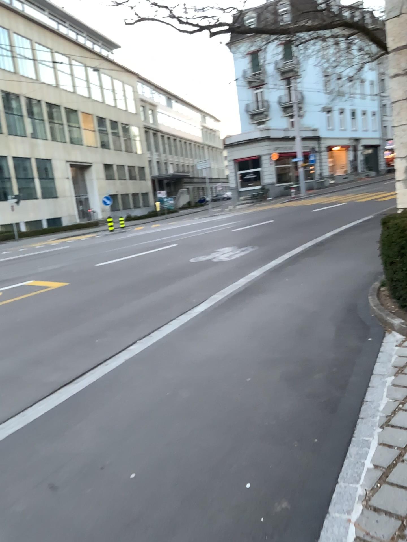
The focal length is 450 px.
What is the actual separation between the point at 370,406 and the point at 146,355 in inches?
94.1

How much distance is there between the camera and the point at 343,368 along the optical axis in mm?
3434

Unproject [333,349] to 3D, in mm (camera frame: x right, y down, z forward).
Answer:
(1104, 715, 3846)

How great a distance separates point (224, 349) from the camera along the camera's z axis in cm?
432

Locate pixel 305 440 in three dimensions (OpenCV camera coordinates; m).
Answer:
(0.59, 1.00, 2.59)

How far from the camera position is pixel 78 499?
2.40 meters

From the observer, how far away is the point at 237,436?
9.05 ft

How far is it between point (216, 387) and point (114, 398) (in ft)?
2.78

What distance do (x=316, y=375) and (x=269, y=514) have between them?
1.49 meters

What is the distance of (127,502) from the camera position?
7.61 ft

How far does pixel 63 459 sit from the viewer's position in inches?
112

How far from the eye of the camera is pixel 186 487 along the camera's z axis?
2363 mm

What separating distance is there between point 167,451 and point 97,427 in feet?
2.33

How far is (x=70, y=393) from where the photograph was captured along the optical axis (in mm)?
3984

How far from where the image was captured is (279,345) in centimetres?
417

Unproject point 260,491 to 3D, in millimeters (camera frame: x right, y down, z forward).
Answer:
(285, 1110, 2225)
